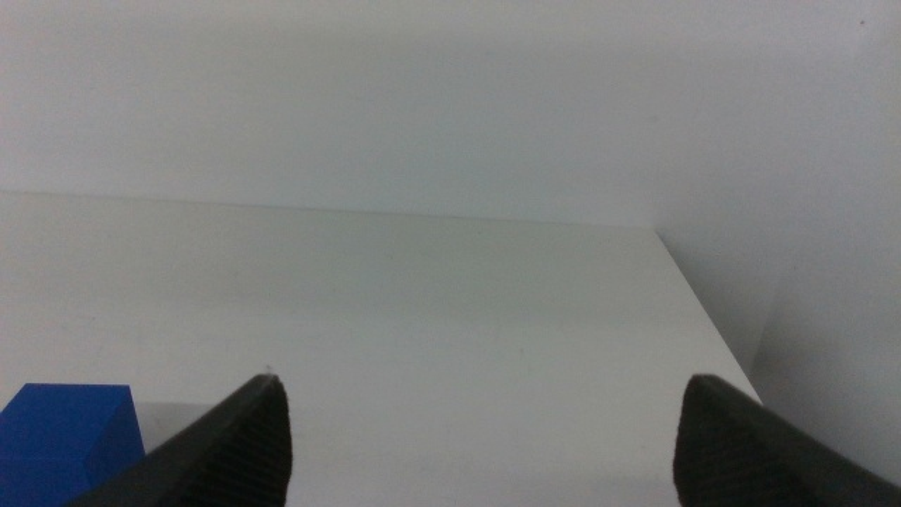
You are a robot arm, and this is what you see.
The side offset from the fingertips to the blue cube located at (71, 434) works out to 17 centimeters to the left.
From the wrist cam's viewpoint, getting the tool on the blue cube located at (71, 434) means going down.
